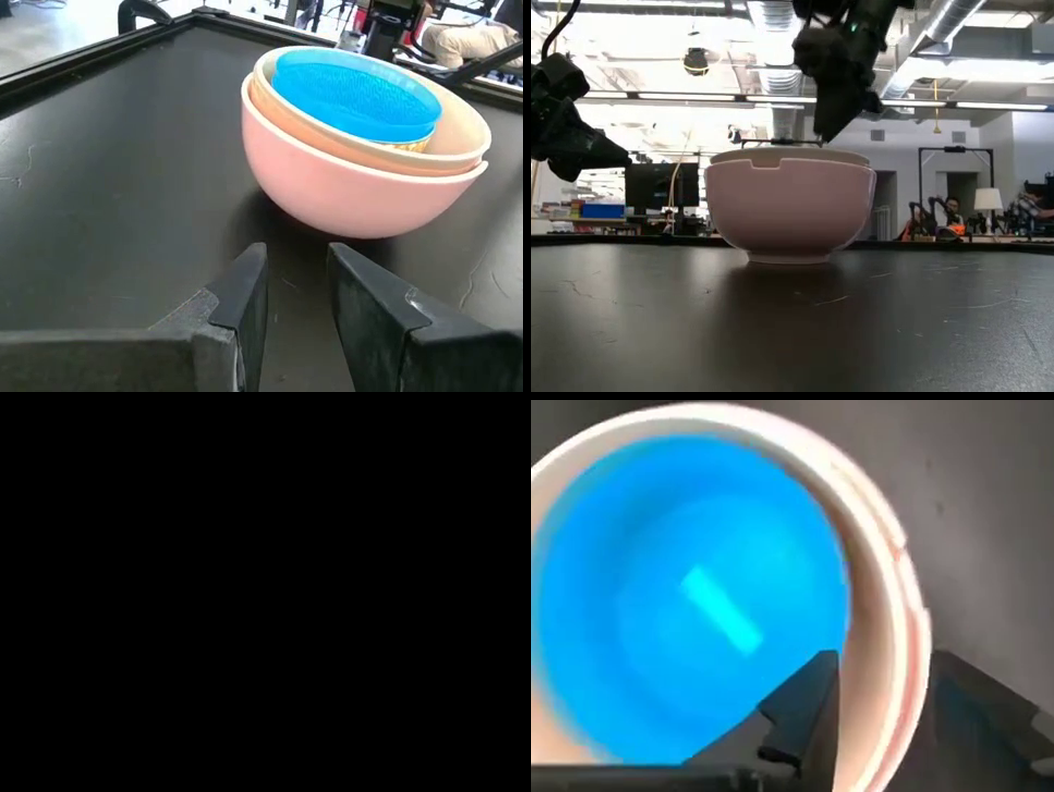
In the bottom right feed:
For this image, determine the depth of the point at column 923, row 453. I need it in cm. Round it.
The depth is 28 centimetres.
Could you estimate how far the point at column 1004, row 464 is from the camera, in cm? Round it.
Approximately 27 centimetres.
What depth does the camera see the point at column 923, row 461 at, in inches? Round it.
That's 11 inches.
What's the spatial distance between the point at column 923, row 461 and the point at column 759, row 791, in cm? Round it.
27 centimetres
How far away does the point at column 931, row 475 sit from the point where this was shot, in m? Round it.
It's roughly 0.27 metres from the lens.
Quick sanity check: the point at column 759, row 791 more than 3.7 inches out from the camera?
nope
